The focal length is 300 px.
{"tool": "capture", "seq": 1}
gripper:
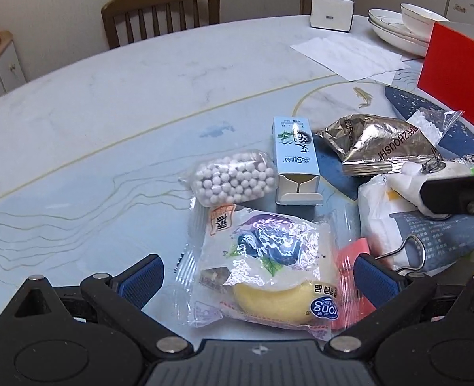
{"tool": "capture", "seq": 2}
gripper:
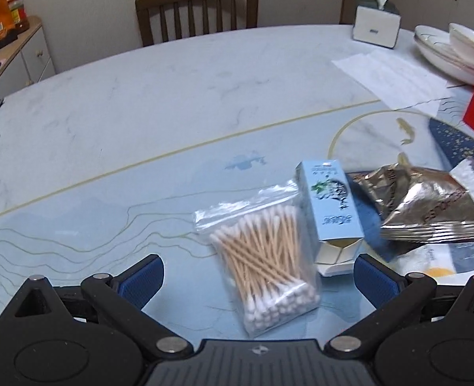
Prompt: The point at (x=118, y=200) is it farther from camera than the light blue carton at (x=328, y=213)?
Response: Yes.

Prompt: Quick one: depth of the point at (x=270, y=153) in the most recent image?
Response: Measured from the camera, the point at (x=270, y=153) in the most recent image is 27.0 cm away.

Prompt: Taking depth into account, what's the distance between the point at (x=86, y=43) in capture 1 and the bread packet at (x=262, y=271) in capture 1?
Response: The actual distance between the point at (x=86, y=43) in capture 1 and the bread packet at (x=262, y=271) in capture 1 is close to 115.3 cm.

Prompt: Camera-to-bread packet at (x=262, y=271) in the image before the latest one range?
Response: The depth of the bread packet at (x=262, y=271) in the image before the latest one is 14.0 cm.

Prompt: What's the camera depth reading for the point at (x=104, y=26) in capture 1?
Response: From the lens, the point at (x=104, y=26) in capture 1 is about 89.1 cm away.

